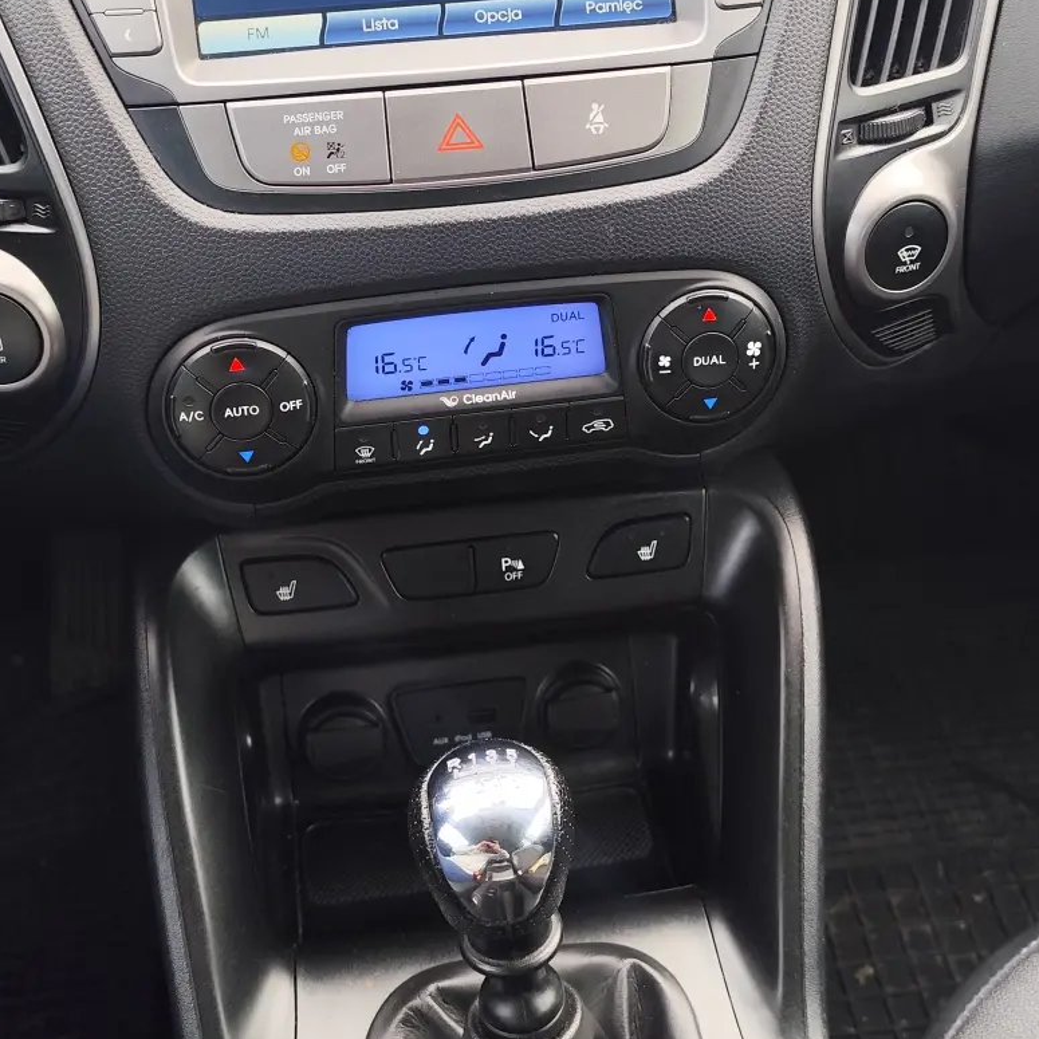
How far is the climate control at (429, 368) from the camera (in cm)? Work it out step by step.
Edge pixels: (152, 409), (783, 349)
Physical span ≈ 20.2 cm
Span in the image = √((783 − 152)² + (409 − 349)²) = 634 px
Focal length ≈ 1520 px
Depth = focal length × physical span / span in the image = 1520 × 20.2 / 634 = 48.4 cm
